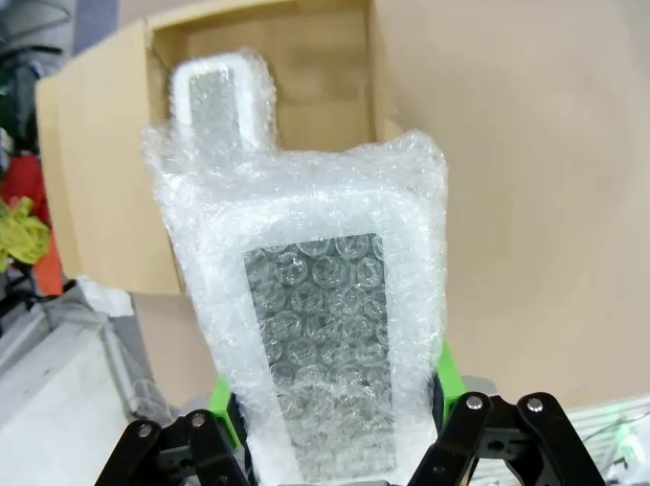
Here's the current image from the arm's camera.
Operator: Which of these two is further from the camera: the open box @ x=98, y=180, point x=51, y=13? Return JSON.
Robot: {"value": "point x=51, y=13"}
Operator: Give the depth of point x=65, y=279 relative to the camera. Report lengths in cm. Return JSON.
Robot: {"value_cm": 137.0}
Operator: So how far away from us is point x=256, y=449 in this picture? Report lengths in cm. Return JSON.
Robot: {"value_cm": 12.6}
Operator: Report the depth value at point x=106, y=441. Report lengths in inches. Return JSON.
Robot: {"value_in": 54.6}
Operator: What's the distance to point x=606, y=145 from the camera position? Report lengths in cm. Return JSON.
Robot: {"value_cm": 33.2}
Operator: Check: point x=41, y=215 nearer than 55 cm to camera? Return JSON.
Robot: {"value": false}
